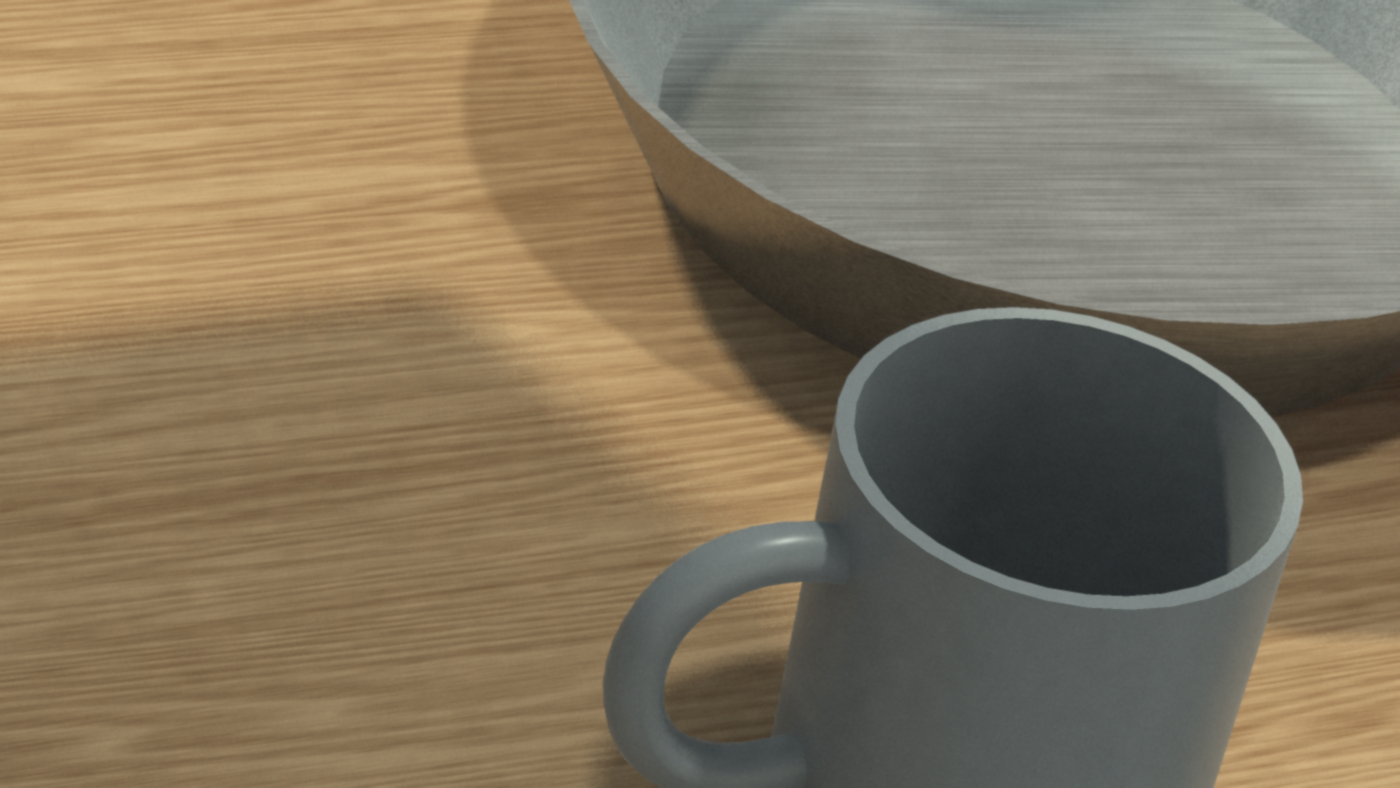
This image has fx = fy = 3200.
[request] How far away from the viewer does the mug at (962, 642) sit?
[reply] 50 cm
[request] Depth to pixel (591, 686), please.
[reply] 58 cm
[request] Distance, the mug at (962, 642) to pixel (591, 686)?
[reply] 10 cm
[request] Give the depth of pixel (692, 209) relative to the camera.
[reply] 67 cm
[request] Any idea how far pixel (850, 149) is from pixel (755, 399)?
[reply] 9 cm
